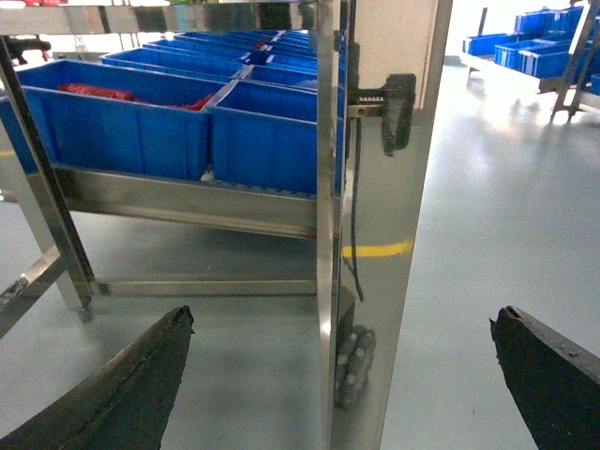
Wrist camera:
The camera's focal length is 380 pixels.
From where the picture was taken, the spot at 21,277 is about 73 centimeters away.
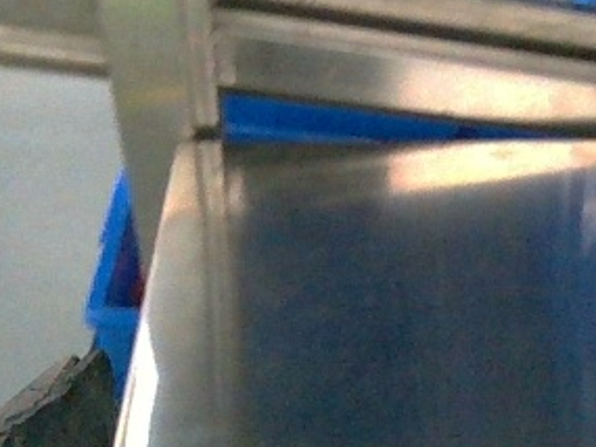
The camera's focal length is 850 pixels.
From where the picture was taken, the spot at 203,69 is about 53 centimeters away.
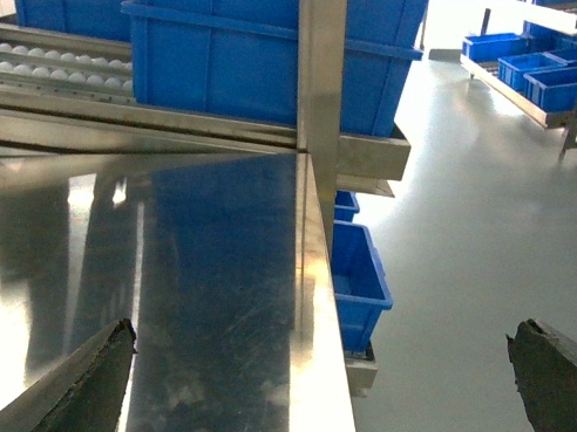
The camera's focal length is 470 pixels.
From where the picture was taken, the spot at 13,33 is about 112 centimeters away.
